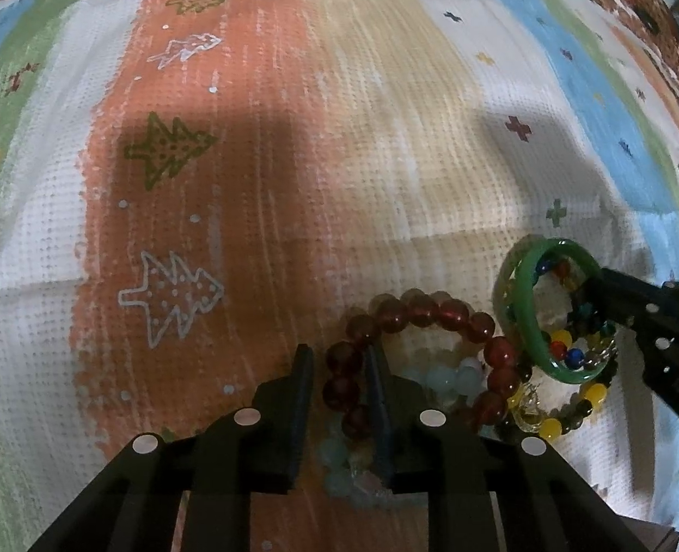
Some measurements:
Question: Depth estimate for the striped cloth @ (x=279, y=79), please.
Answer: 14.6cm

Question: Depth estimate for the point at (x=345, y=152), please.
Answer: 14.2cm

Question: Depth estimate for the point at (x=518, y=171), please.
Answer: 15.7cm

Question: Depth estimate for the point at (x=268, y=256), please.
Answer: 12.4cm

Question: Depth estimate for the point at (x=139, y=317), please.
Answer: 10.7cm

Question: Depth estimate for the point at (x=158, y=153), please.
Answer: 12.4cm

